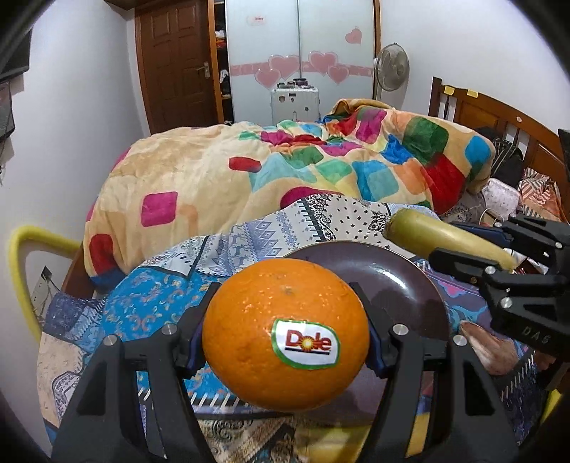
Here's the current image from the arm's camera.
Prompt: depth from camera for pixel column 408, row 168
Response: Maybe 0.504 m.

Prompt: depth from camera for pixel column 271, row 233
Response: Maybe 0.375 m.

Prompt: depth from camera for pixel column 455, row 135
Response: Maybe 0.440 m.

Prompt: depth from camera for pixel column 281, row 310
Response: Maybe 0.069 m.

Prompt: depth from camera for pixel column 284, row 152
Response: Maybe 0.659 m.

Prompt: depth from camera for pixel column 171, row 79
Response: Maybe 1.716 m.

